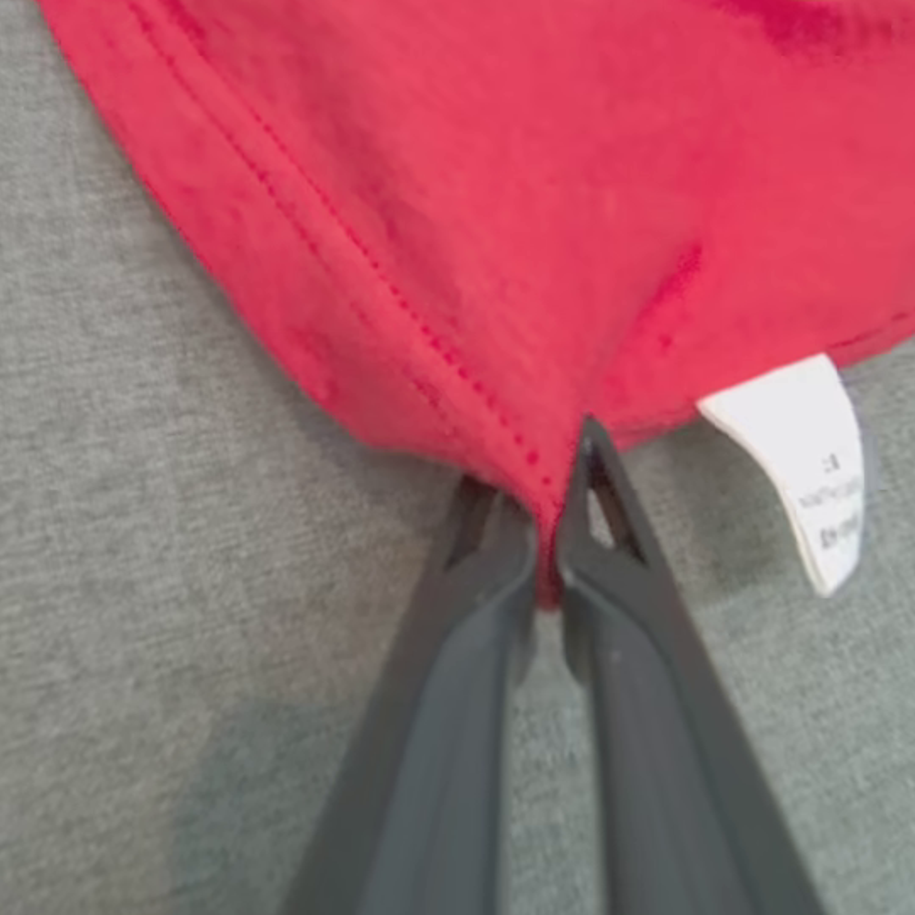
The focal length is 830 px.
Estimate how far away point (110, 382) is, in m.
0.108
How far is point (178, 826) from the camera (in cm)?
9.5
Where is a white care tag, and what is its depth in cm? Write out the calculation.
Position in the image: (804, 476)
Edges: (759, 378), (861, 535)
Size in the image = sqrt((861 - 759)^2 + (535 - 378)^2) = 187 px
True size: about 2.7 cm
Distance from the camera = focal length * true size / size in the image = 830 * 2.7 / 187 = 12.0 cm
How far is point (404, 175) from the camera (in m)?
0.115
